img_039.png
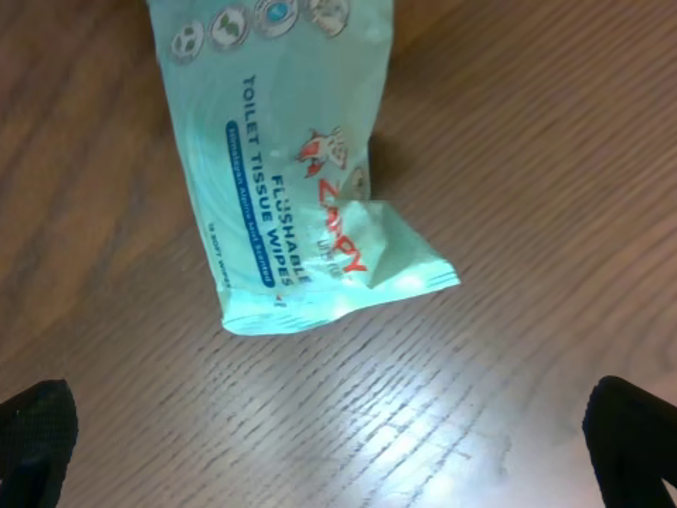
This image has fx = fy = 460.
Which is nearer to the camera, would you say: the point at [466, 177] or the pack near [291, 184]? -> pack near [291, 184]
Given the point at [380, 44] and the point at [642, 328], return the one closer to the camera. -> point at [380, 44]
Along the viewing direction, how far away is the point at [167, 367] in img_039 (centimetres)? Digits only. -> 18.5
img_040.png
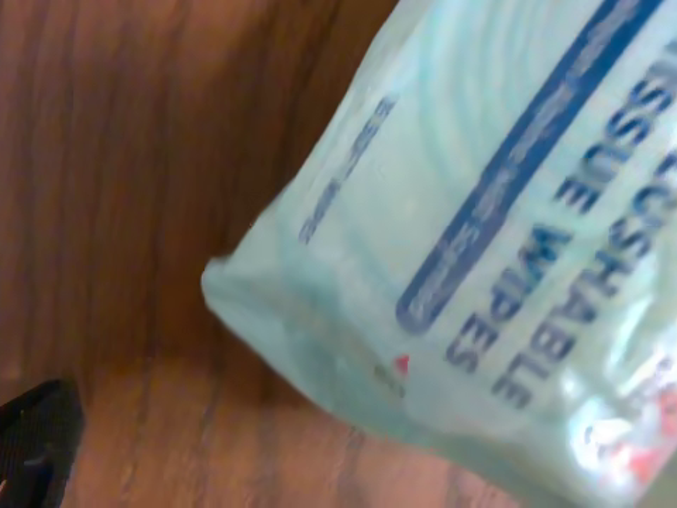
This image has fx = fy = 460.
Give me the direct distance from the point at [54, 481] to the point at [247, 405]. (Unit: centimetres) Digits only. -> 3.8
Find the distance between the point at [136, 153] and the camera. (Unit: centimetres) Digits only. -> 8.7
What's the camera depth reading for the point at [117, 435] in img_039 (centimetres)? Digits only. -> 19.1
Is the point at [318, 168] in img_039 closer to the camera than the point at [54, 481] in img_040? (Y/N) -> N.
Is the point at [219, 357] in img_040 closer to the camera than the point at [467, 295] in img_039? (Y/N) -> Y.
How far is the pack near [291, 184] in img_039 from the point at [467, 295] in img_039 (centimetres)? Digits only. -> 9.7
